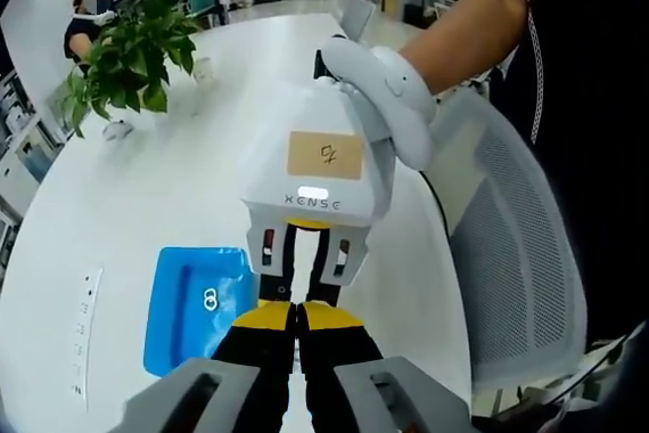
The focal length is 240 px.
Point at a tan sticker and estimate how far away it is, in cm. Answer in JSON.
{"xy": [319, 155], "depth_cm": 8.3}
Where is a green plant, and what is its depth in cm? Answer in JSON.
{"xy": [149, 32], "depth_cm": 36.8}
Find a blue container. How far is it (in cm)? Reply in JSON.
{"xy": [205, 288], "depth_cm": 29.0}
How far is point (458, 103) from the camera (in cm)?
31.1
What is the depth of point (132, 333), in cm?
24.8
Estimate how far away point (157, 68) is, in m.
0.410
